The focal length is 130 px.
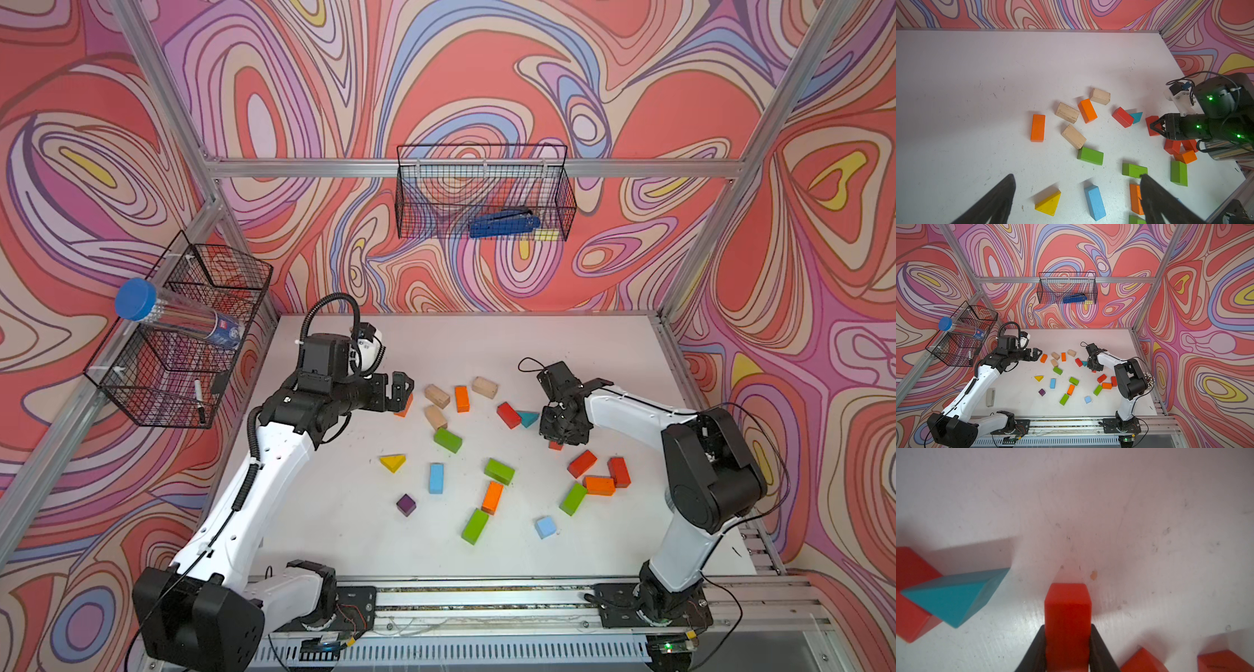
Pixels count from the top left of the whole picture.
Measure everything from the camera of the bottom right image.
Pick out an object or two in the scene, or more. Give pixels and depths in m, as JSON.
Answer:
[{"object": "red block", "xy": [1067, 603], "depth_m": 0.073}, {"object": "teal triangle", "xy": [954, 595], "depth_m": 0.077}]

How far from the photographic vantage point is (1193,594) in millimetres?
108

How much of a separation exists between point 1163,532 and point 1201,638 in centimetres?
10.0

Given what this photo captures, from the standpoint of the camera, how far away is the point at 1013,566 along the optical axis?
9.9 centimetres

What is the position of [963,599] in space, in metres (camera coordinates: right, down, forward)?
(-0.065, 0.023, 0.077)

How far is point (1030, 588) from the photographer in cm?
10.3

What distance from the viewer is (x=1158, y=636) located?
11.5 centimetres

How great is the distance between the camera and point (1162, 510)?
0.316ft

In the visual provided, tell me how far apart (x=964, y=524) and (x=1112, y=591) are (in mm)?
127

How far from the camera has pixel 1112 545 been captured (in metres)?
0.10

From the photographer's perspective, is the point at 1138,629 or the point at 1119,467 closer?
the point at 1119,467

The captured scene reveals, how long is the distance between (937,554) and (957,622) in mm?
57

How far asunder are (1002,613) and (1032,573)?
46mm

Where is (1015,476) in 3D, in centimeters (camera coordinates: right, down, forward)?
(-4.0, -5.7, 9.1)

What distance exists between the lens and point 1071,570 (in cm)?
10.0

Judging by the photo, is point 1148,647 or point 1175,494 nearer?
point 1175,494

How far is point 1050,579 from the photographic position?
0.331 feet

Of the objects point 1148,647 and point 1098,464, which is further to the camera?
point 1148,647
